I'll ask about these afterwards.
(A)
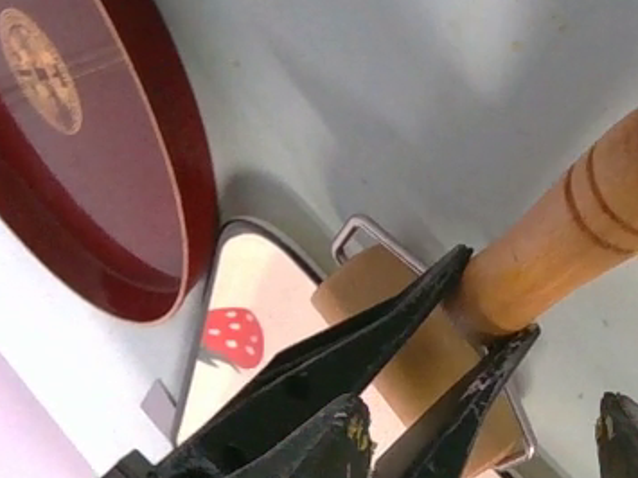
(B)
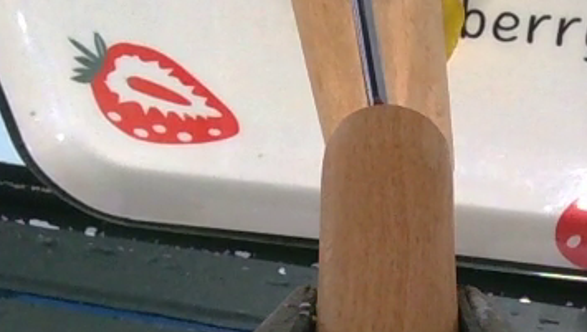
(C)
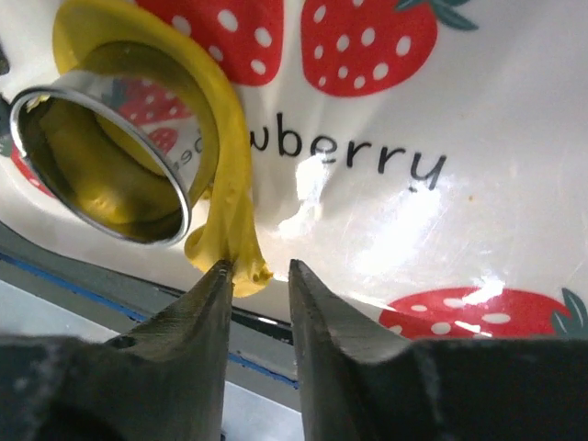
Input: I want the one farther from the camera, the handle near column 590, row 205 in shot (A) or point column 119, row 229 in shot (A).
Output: Farther: point column 119, row 229 in shot (A)
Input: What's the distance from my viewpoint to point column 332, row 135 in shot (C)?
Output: I'd say 0.12 meters.
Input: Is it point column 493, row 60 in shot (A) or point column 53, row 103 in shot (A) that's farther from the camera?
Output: Farther: point column 53, row 103 in shot (A)
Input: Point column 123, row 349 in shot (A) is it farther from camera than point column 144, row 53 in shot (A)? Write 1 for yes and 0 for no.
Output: 1
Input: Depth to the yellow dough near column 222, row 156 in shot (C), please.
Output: Around 0.13 meters.
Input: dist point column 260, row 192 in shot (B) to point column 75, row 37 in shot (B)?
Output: 0.09 meters
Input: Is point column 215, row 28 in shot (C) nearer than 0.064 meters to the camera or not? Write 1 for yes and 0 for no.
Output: 0
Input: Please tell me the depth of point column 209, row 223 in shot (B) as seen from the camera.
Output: 0.32 meters or so.
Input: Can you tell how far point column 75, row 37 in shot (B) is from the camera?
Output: Close to 0.29 meters.
